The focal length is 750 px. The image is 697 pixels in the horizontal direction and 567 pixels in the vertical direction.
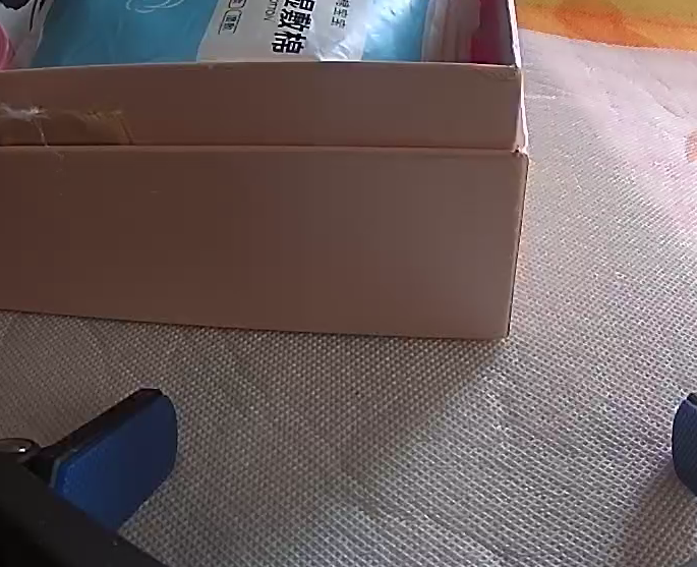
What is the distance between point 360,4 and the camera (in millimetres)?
176

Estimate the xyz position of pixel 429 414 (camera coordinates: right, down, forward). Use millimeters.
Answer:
(17, 28, 162)

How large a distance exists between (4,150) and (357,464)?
0.103 meters

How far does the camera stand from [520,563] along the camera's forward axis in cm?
13.2

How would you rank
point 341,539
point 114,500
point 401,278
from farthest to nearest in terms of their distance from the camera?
point 401,278, point 341,539, point 114,500

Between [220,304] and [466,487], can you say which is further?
[220,304]

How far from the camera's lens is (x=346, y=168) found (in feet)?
0.489

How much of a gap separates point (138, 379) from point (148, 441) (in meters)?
0.053

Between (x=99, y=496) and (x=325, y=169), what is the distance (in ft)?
0.253

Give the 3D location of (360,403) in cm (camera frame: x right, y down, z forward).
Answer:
(0.2, 2.6, 16.5)

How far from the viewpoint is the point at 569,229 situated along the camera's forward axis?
20.7 centimetres

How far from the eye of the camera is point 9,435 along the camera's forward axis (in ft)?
0.532

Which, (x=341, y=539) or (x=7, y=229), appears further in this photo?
(x=7, y=229)

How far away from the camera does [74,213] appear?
0.166 meters

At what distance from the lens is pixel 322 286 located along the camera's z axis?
170 millimetres

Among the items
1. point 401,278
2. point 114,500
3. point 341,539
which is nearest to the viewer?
point 114,500

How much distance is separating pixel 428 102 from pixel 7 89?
0.090 m

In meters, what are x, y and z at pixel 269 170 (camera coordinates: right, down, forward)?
(-0.016, -0.022, 0.151)

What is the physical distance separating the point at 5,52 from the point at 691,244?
0.200 meters

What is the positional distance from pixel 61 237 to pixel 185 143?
1.75 inches

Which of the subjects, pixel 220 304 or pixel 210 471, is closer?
pixel 210 471

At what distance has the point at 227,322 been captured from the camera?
0.182m

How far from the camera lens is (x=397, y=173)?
0.487 ft
